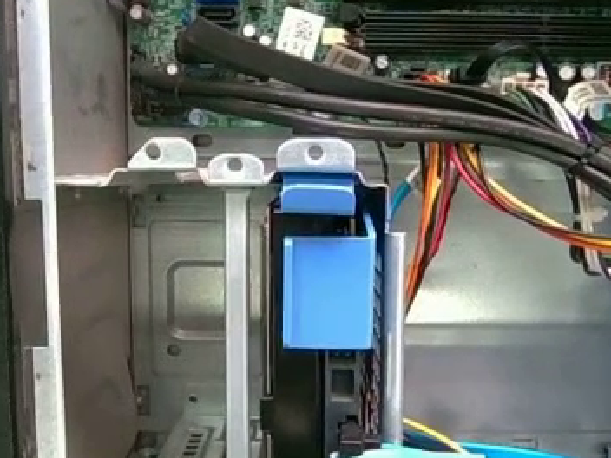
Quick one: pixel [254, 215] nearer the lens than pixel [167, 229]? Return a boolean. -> True
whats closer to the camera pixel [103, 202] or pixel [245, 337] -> Pixel [245, 337] sits closer.
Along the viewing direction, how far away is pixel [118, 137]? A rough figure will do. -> The camera is 11in from pixel [118, 137].
